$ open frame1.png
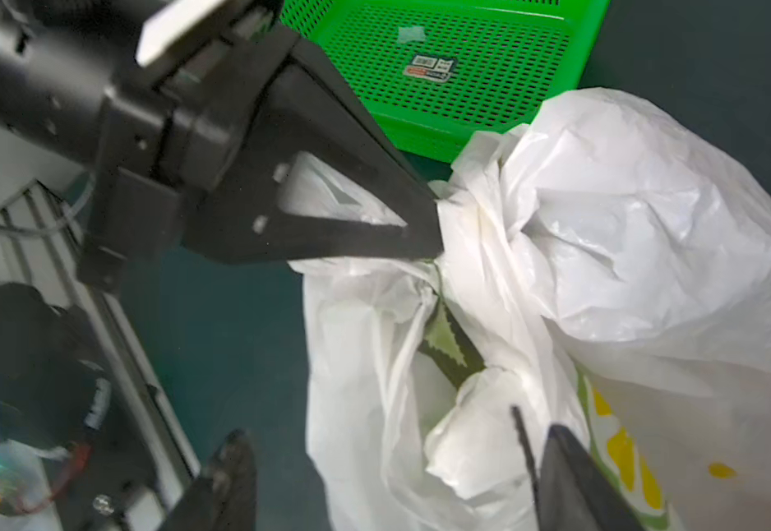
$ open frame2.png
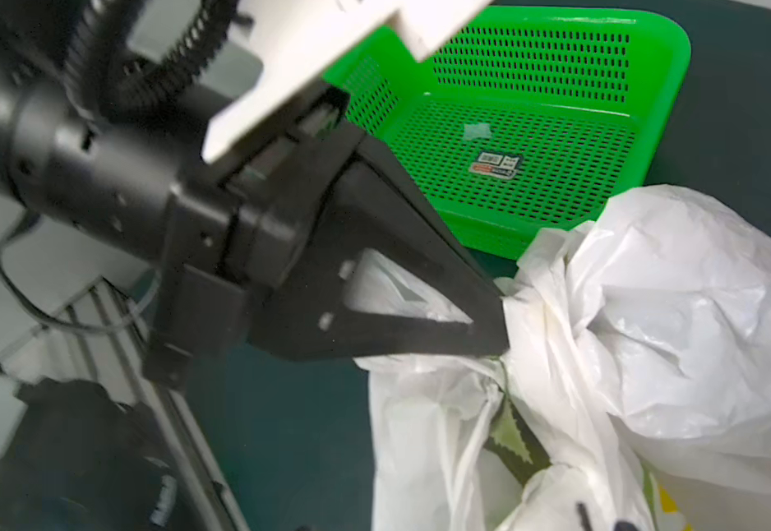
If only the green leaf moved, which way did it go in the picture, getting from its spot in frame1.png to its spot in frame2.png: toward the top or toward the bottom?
Toward the bottom.
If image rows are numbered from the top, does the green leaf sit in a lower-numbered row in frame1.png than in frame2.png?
Yes.
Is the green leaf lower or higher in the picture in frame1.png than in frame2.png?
Higher.
